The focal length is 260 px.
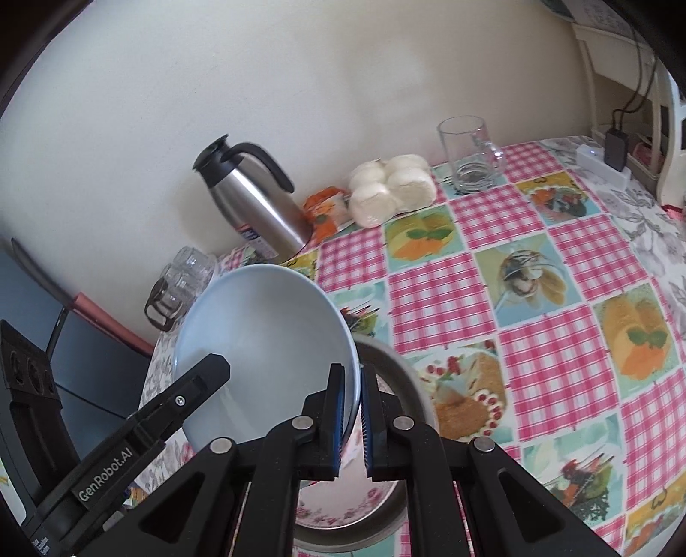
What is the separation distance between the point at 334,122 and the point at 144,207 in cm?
60.9

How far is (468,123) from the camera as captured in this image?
33.7 cm

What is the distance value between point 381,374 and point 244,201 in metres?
0.377

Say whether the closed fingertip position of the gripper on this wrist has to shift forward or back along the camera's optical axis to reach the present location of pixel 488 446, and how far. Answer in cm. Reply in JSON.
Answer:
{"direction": "back", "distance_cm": 6.5}

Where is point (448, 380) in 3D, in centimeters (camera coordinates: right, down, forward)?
(10.8, 8.4, 26.0)

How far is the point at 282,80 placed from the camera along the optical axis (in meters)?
0.364

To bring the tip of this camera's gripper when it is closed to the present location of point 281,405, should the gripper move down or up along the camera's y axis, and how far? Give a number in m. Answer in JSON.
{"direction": "down", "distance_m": 0.023}

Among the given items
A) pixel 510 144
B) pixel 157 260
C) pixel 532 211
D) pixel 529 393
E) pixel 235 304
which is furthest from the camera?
pixel 157 260

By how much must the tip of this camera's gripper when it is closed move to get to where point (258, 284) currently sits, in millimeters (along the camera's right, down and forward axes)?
(-51, -46, 12)

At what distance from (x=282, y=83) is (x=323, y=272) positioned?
1.283 ft

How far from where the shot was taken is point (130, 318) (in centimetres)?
111.0

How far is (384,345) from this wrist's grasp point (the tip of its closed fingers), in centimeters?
13.0

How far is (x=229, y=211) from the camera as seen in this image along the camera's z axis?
436mm

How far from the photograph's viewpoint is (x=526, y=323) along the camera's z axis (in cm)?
24.4

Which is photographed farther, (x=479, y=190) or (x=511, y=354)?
(x=479, y=190)

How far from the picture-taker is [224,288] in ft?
0.474

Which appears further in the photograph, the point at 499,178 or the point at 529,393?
the point at 499,178

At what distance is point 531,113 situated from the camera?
1.162 ft

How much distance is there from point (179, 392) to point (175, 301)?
2.213 feet

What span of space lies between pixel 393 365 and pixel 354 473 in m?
0.119

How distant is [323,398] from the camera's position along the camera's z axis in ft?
0.314

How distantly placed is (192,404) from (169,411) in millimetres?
16

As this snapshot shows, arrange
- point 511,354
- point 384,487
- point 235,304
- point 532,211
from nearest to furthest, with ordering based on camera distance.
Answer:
point 235,304
point 384,487
point 511,354
point 532,211

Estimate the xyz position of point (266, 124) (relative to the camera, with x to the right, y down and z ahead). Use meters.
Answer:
(-0.171, -0.373, 0.441)

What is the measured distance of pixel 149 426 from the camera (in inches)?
3.16

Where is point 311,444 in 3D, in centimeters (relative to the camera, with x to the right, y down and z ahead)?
(-1.1, 4.4, 7.2)

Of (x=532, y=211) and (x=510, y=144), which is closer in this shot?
(x=532, y=211)
